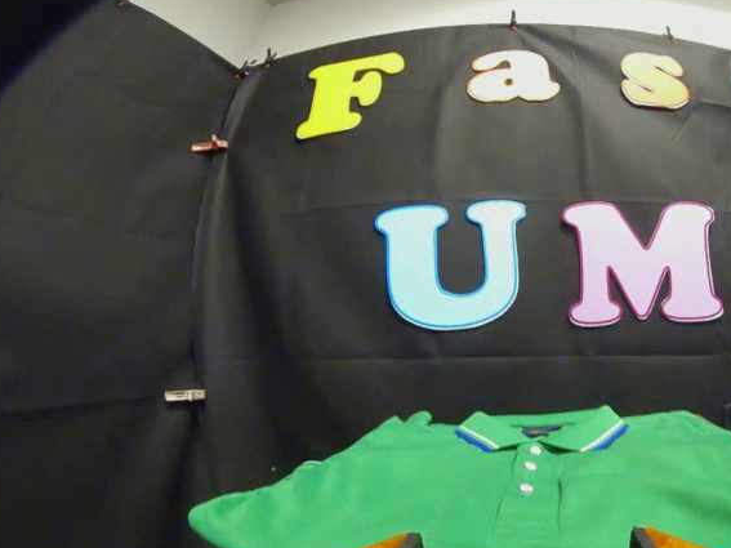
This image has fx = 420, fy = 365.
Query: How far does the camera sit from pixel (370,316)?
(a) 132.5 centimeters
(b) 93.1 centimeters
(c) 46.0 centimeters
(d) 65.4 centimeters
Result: b
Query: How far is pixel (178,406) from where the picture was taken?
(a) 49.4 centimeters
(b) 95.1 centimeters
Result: b
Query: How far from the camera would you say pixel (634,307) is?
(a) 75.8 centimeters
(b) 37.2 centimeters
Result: a
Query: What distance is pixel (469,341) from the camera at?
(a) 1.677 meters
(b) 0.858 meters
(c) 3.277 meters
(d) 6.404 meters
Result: b
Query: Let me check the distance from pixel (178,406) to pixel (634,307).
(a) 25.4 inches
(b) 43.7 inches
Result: b
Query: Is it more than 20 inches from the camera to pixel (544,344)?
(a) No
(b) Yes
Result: b
